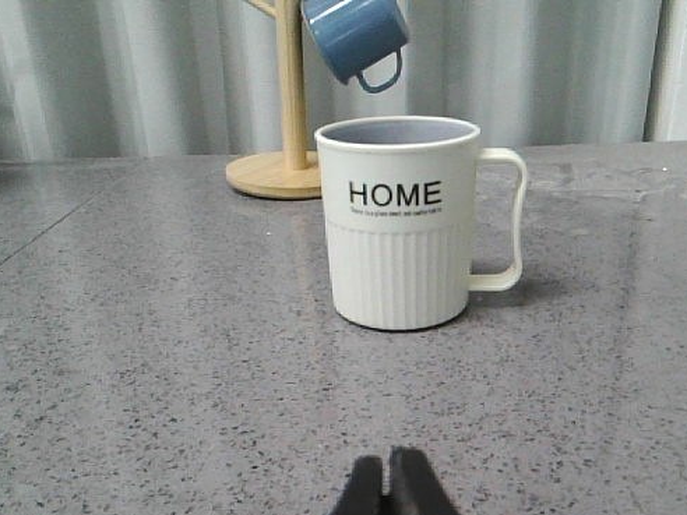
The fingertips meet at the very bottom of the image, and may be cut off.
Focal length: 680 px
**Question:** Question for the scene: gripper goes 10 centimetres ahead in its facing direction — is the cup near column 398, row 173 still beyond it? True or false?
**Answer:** true

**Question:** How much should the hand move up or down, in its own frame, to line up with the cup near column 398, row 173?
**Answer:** 2.6 centimetres up

